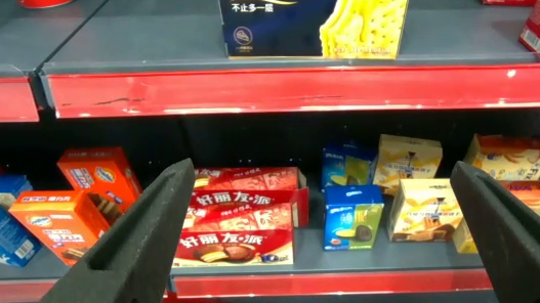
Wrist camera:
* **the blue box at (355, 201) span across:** 0.097 meters
